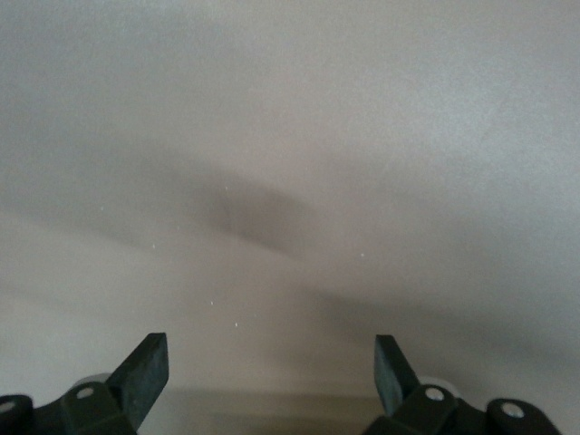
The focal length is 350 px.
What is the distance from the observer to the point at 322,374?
28.4 cm

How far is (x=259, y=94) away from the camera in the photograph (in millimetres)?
208

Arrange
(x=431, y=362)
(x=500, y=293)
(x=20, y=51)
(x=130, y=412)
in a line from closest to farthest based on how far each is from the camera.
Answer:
1. (x=130, y=412)
2. (x=20, y=51)
3. (x=500, y=293)
4. (x=431, y=362)

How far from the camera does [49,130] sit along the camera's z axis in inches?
8.67

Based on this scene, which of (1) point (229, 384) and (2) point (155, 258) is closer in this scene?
(2) point (155, 258)

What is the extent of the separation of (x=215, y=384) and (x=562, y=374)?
0.914ft

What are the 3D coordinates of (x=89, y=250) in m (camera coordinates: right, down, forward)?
(-0.146, 0.021, 0.250)

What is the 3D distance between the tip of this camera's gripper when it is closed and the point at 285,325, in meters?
0.105

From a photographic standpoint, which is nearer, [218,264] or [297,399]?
[218,264]

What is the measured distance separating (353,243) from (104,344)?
215mm

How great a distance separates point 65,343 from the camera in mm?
282

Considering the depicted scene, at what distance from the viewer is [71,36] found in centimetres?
20.0

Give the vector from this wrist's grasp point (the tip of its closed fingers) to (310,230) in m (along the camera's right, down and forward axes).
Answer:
(0.022, -0.056, 0.074)

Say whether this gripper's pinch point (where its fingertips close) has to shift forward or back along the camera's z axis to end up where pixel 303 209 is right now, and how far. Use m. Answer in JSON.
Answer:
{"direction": "forward", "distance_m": 0.069}

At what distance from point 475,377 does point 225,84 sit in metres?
0.287

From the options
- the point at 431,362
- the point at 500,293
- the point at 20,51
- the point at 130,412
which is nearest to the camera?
the point at 130,412

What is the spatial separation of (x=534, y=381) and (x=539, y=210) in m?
0.149

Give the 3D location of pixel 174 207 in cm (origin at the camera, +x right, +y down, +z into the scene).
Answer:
(-7.9, -1.0, 23.6)

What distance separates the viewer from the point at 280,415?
0.303 metres

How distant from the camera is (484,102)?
0.204m

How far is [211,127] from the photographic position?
0.707 ft

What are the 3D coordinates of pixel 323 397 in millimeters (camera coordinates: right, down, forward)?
(26, 148, 293)

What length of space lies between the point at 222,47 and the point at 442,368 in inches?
11.01

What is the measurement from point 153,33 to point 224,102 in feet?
0.175

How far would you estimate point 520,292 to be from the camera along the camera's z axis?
24.9 cm

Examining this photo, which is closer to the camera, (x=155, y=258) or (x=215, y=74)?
(x=215, y=74)

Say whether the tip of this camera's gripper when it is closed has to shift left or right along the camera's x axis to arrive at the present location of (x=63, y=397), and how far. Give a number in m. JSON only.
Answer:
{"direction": "left", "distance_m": 0.057}
